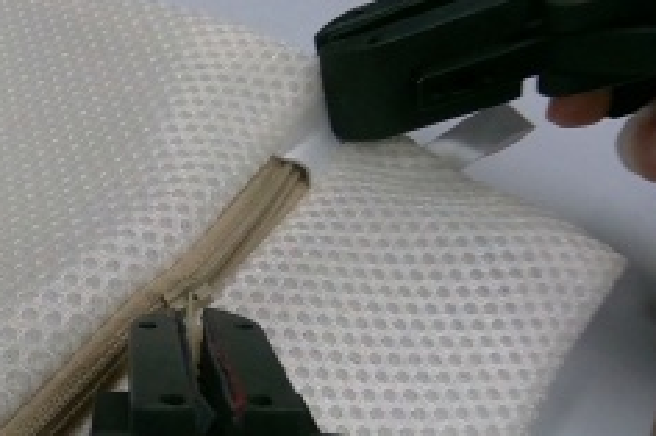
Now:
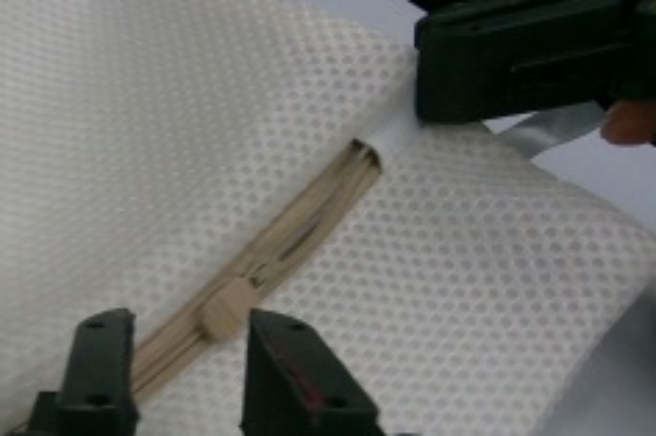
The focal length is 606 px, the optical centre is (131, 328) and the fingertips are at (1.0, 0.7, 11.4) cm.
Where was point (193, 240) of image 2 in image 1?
[113, 257]
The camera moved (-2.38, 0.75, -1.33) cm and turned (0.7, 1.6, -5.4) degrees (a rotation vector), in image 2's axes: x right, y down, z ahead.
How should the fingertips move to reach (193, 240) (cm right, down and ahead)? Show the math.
Same point in image 1: (113, 257)
Lens distortion: small
Without the rotation = (113, 257) rotated by (-0.7, -1.6, 5.4) degrees = (103, 262)
Parallax in x = 103 − 193 = -90 px
Pixels from centre = 103 − 131 = -28 px
Depth = (focal length × move right − pixels from centre × move ahead) ÷ parallax = (606 × (-2.38) − (-28) × (-1.33)) ÷ (-90) = (-1442.28 − 37.24) ÷ (-90) = -1479.52 ÷ (-90) = 16.4 cm
Right of the camera = (x − centre x) × depth ÷ focal length = (193 − 131) × 16.4 ÷ 606 = 1.7 cm
Down from the camera = (y − centre y) × depth ÷ focal length = (240 − 328) × 16.4 ÷ 606 = -2.4 cm
Offset = (right, down, depth) − fingertips = (1.7, -2.4, 16.4) − (1.0, 0.7, 11.4) = (0.7, -3.1, 5.0) cm
Would the fingertips close on that exact spot? no
